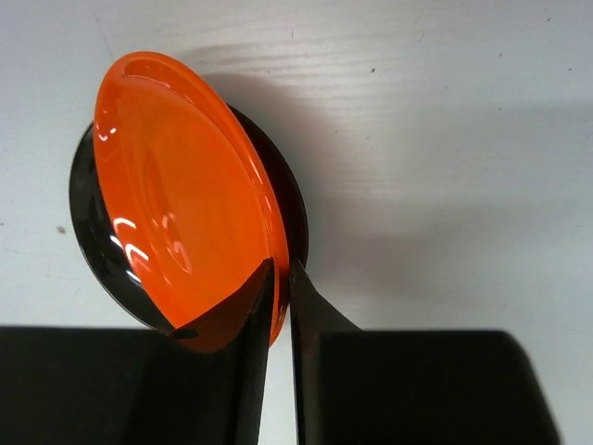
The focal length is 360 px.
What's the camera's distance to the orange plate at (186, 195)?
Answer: 7.7 inches
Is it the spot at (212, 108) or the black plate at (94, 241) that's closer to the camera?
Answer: the spot at (212, 108)
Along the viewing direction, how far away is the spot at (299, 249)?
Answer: 7.1 inches
